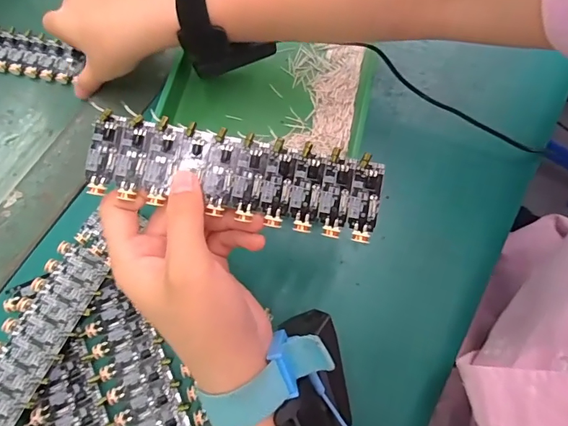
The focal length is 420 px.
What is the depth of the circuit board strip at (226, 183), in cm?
22.5
